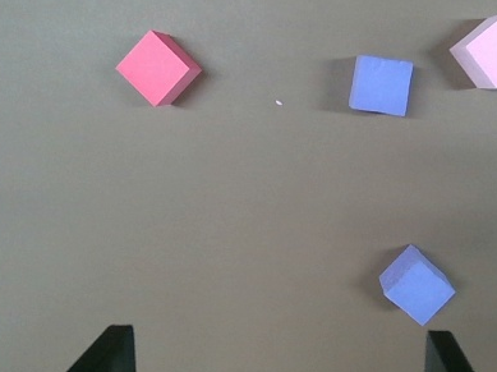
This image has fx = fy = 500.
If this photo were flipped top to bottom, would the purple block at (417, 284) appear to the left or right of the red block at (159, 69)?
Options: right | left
right

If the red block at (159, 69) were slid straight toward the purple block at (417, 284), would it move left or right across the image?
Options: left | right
right

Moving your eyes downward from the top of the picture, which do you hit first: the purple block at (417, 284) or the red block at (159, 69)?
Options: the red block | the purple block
the red block

